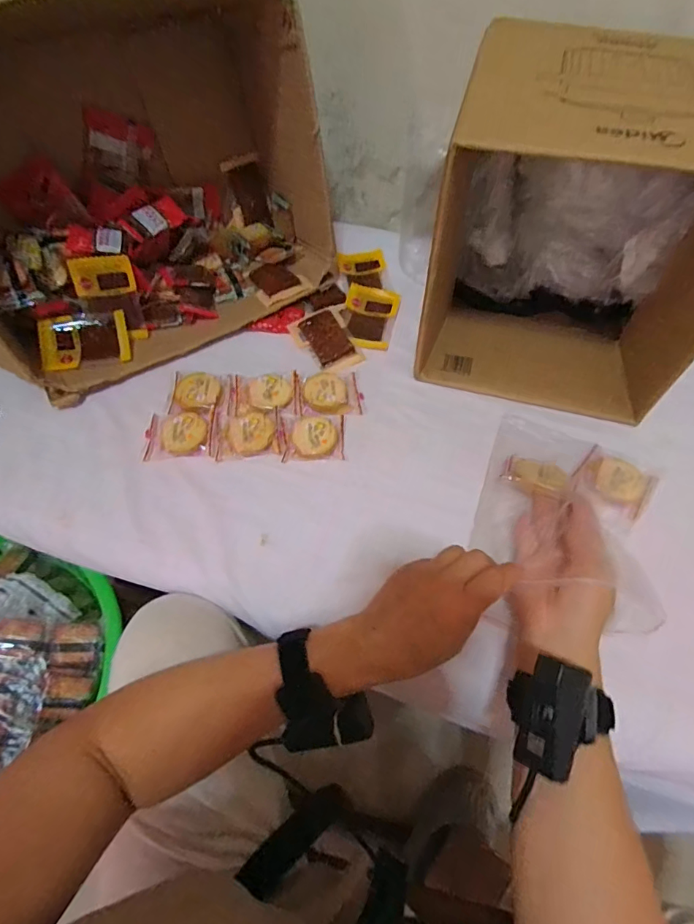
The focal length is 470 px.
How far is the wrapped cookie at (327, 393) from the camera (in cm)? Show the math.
Edge pixels: (298, 395), (361, 395)
Real span ≈ 7.2 cm
Span in the image = 361 − 298 = 63 px
Depth = focal length × real span / span in the image = 470 × 7.2 / 63 = 53.7 cm
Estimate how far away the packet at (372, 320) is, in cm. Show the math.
Edge pixels: (376, 288), (363, 348)
Real span ≈ 8.1 cm
Span in the image = √((376 − 363)² + (348 − 288)²) = 61 px
Depth = focal length × real span / span in the image = 470 × 8.1 / 61 = 62.4 cm
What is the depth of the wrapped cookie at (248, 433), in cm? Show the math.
Edge pixels: (218, 437), (278, 437)
Real span ≈ 6.6 cm
Span in the image = 278 − 218 = 60 px
Depth = focal length × real span / span in the image = 470 × 6.6 / 60 = 51.7 cm
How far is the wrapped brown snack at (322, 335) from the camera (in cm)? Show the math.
Edge pixels: (317, 310), (348, 370)
Real span ≈ 8.5 cm
Span in the image = √((348 − 317)² + (370 − 310)²) = 68 px
Depth = focal length × real span / span in the image = 470 × 8.5 / 68 = 58.8 cm
